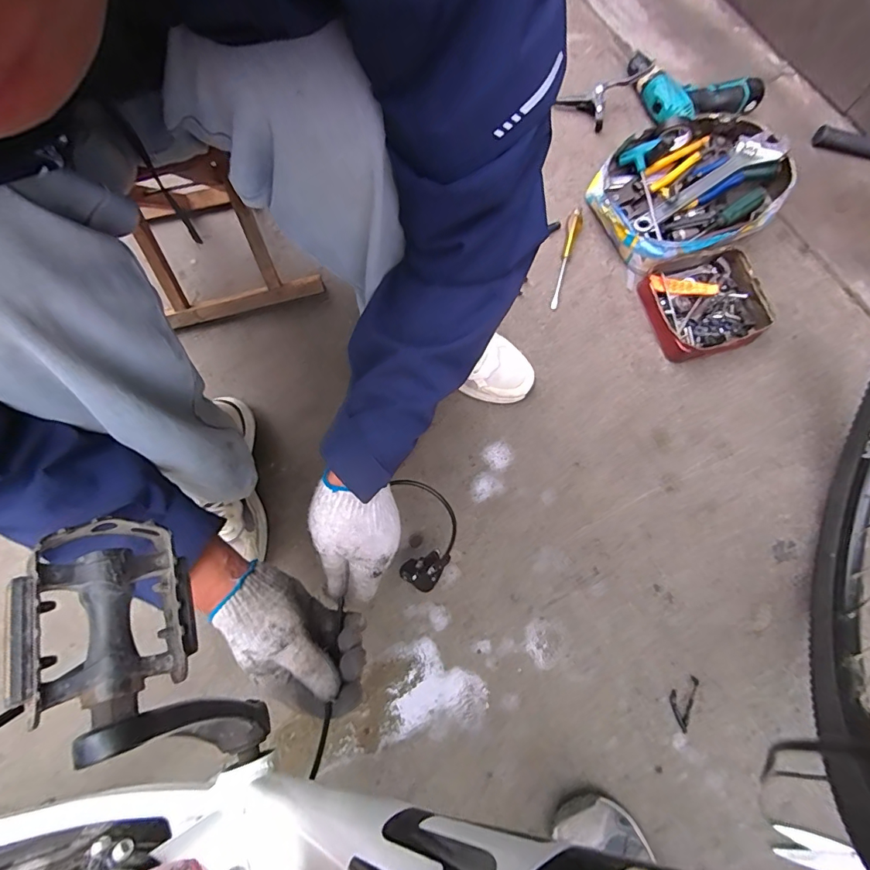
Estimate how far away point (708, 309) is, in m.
0.702
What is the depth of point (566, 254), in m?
0.759
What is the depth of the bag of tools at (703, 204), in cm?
76.3
